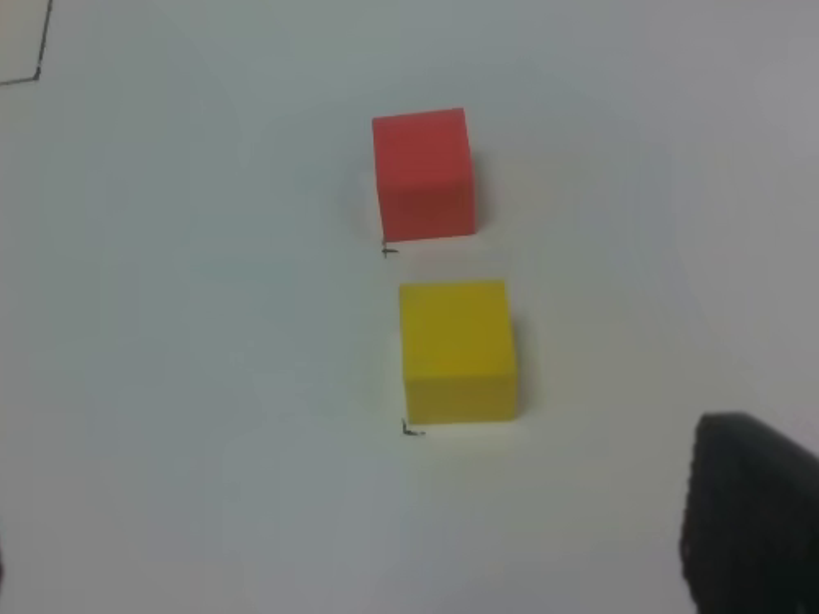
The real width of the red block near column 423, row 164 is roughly 39 mm.
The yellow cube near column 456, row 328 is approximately 39 mm in width.
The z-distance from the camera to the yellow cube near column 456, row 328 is 361 mm.
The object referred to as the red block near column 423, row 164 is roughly 55 mm long.
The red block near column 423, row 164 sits 410 mm from the camera.
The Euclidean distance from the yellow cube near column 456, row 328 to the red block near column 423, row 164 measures 80 mm.
